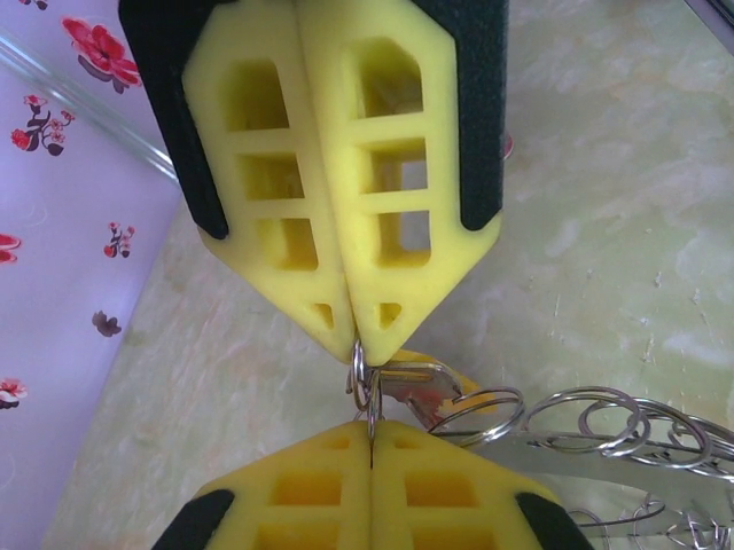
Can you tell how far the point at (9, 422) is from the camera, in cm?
The camera is 52 centimetres from the point at (9, 422).
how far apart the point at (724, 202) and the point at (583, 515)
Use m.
Roughly 0.16 metres in a straight line.
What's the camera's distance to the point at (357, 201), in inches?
I'd say 3 inches.
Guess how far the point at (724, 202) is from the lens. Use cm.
About 21 centimetres.
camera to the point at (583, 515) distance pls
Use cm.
Estimated at 19 centimetres.
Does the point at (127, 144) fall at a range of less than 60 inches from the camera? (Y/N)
Y.
